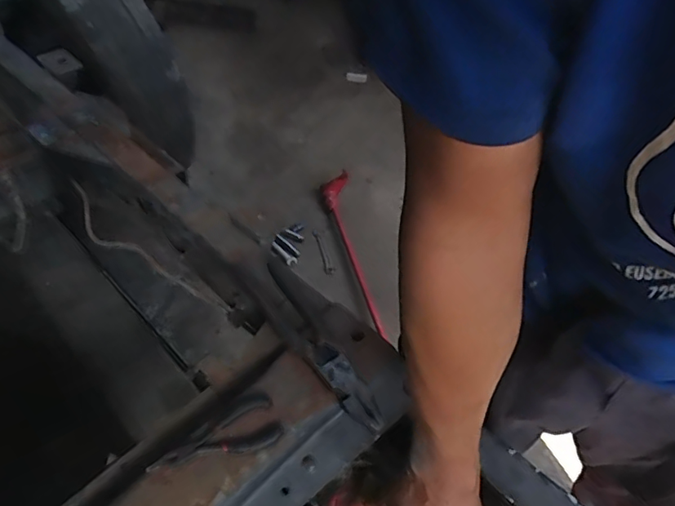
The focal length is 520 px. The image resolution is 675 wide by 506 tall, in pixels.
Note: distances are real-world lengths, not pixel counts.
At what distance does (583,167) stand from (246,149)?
1554 mm

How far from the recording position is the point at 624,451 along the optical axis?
1.897 feet

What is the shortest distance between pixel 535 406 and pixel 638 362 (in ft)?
0.41

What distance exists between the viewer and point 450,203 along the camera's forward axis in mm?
308

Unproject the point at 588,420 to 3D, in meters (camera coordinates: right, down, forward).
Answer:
(0.257, 0.172, 0.544)

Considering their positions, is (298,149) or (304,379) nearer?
(304,379)

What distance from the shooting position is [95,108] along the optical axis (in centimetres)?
81.6

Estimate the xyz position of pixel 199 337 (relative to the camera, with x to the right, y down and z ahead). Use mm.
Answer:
(-357, 218, 1337)

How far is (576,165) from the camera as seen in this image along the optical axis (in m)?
0.28

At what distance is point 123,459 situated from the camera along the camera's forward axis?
0.48 metres

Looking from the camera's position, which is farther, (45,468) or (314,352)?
(45,468)

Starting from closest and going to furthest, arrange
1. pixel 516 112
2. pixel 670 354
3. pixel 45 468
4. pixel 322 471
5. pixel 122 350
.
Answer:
pixel 516 112 → pixel 670 354 → pixel 322 471 → pixel 45 468 → pixel 122 350

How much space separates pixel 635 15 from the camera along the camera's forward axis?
18.9 cm

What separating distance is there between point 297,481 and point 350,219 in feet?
3.53

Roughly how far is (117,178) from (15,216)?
171 millimetres

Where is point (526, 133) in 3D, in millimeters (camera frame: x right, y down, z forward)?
(94, -60, 264)

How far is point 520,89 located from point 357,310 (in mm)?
1206

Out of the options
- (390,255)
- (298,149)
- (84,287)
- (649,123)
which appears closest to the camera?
(649,123)

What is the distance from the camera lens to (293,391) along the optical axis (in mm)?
510

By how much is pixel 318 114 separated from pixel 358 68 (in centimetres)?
31.7

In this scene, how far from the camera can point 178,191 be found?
0.68 metres

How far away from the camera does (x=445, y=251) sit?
33.1cm

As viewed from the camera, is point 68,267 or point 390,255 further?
point 390,255
